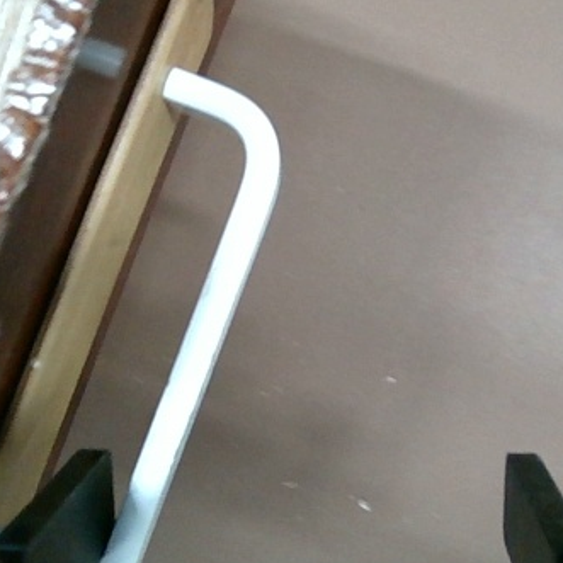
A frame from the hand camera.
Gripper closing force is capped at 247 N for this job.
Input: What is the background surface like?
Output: It is a plain brownish surface with a few small pale specks.
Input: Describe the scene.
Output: A bent white bar is attached to a light wooden edge and runs down the left side of the view. Behind it is a brownish surface with small pale specks, and something shiny and brown shows in the top left corner. Two dark gripper fingers are visible at the bottom.
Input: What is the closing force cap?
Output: The closing force is capped at 247 N.
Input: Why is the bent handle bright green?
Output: It isn't green; it's white.
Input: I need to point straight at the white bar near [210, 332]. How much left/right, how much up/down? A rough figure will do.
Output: 0.02 m left, 0.04 m up
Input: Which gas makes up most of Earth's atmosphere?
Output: Nitrogen.
